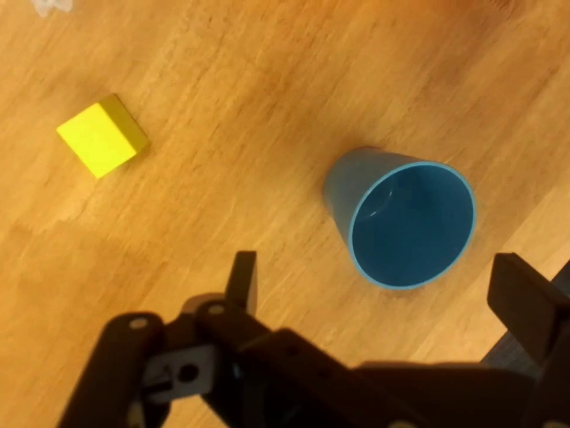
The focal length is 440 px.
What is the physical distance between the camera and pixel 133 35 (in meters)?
0.26

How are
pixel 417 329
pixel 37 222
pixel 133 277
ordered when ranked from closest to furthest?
pixel 37 222 → pixel 133 277 → pixel 417 329

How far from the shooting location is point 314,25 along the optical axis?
276mm

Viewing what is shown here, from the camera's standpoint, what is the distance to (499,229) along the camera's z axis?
36.2 cm

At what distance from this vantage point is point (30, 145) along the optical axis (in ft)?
0.87

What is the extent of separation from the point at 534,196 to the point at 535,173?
2.0cm

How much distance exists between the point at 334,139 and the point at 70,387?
10.64 inches

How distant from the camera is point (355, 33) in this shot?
0.928ft

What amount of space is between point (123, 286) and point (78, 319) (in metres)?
0.04

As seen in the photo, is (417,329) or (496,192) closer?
(496,192)

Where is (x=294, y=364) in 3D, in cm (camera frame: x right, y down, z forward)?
(0.2, 3.0, 8.7)

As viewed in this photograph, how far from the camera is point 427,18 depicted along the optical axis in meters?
0.29

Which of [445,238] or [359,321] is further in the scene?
[359,321]

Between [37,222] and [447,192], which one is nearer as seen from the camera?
[447,192]

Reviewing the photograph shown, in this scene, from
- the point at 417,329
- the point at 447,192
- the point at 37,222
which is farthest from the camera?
the point at 417,329

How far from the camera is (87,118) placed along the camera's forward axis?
0.24 m

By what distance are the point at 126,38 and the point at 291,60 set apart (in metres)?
0.10

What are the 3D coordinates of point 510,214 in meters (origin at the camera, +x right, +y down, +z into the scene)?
(0.188, 0.001, 0.360)

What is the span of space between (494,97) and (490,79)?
1.4 centimetres

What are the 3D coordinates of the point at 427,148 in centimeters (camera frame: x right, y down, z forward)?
(10.6, -4.8, 32.3)

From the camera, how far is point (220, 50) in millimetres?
270

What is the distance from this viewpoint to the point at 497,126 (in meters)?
0.33

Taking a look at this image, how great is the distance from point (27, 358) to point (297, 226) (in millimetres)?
216
